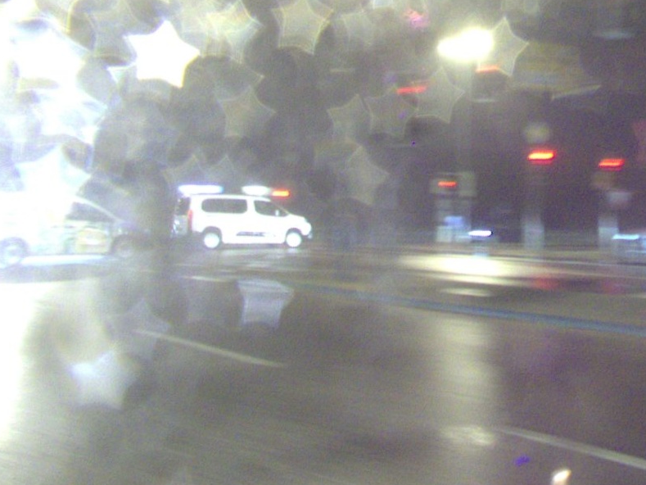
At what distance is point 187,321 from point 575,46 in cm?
2057

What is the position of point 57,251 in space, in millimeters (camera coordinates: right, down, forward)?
(-6692, 181, 22002)

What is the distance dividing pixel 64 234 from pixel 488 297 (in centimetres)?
1434

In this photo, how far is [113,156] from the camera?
5454 cm

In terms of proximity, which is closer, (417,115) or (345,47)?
(417,115)

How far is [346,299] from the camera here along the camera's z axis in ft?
41.0

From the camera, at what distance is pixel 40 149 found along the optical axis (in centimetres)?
7091

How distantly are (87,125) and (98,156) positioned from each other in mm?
2251

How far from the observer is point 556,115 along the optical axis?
88.1 ft

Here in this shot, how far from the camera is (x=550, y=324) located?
29.9ft

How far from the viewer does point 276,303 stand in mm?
12119

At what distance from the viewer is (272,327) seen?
9856 mm

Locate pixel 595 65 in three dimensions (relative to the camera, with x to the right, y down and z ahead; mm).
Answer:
(9112, -5741, 26226)

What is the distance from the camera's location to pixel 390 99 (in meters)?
13.2

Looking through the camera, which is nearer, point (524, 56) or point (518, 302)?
point (518, 302)

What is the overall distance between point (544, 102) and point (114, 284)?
54.2ft

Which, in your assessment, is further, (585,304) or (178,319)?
(178,319)

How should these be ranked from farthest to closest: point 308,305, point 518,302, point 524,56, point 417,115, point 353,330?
point 524,56, point 417,115, point 308,305, point 518,302, point 353,330

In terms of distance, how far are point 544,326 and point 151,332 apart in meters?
4.50

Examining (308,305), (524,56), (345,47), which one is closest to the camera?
(308,305)

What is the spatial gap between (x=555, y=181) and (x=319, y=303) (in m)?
17.1

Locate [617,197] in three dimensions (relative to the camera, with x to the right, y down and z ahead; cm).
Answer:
(1109, -162, 2960)

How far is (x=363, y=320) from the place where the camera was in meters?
9.96
